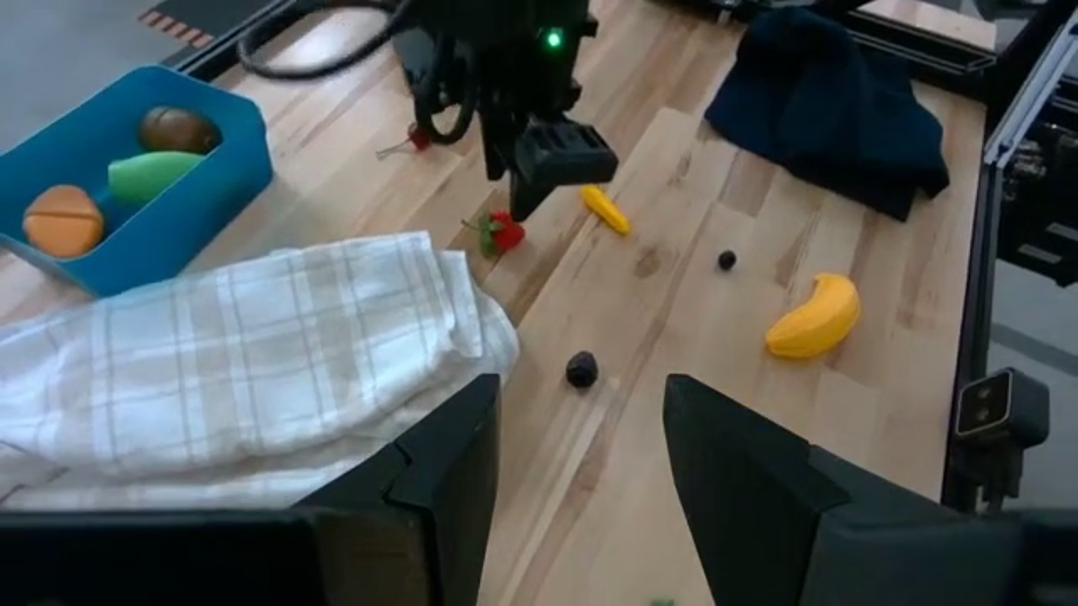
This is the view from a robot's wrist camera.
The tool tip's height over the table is 10.4 in.
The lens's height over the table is 14.4 in.
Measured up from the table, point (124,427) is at 1.4 in.
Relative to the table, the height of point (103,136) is 1.6 in.
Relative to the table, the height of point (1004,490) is 1.2 in.
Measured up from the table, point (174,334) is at 1.3 in.
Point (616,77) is 0.0 in above the table.
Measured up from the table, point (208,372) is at 1.1 in.
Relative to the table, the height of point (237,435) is 1.0 in.
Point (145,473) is 1.1 in above the table.
